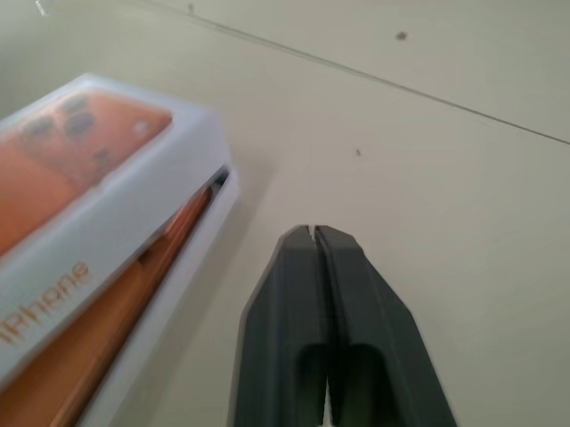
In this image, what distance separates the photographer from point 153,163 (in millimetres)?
126

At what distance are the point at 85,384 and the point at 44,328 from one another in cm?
2.1

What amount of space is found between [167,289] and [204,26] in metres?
0.231

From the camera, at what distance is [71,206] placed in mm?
112

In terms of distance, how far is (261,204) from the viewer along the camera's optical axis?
17.3 cm

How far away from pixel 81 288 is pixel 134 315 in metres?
0.019

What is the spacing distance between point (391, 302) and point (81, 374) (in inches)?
3.72

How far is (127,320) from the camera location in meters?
0.117

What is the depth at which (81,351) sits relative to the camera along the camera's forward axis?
10.7 cm

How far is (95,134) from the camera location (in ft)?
0.448

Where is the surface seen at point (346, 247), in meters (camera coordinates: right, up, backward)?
(0.014, -0.008, -0.077)

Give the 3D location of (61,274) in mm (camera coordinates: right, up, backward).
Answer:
(-65, -18, -103)

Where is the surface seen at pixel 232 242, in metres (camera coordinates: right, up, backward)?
(-0.022, -0.013, -0.159)

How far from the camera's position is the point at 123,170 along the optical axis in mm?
122

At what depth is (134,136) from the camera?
0.134m

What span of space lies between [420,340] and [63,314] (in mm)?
101

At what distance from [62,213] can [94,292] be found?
0.027m

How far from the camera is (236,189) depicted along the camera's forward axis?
6.69 inches
